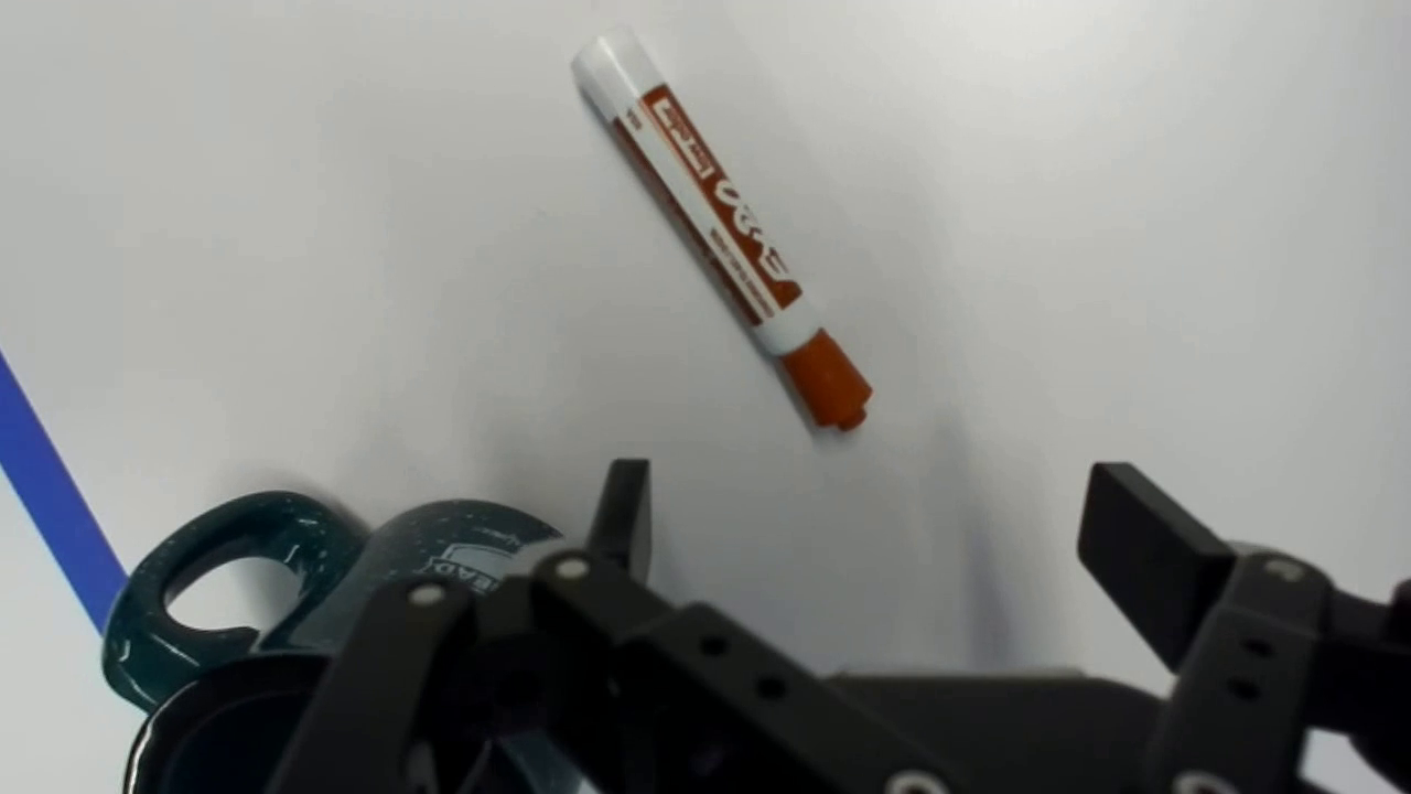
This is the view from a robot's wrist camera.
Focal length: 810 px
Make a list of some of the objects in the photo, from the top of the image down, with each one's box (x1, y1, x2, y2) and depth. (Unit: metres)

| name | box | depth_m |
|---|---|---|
| orange dry erase marker | [573, 28, 872, 431] | 0.213 |
| dark green mug | [103, 492, 581, 794] | 0.239 |

